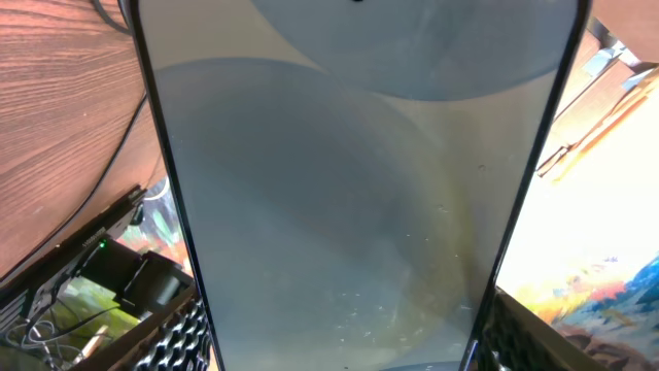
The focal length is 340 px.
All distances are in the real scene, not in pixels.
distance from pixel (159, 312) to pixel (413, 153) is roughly 66 mm
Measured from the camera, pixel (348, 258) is 82 mm away.
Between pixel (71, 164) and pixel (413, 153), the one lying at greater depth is pixel (71, 164).
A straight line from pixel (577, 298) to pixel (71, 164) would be 1479 mm long.
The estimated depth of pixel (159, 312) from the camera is 74 mm.
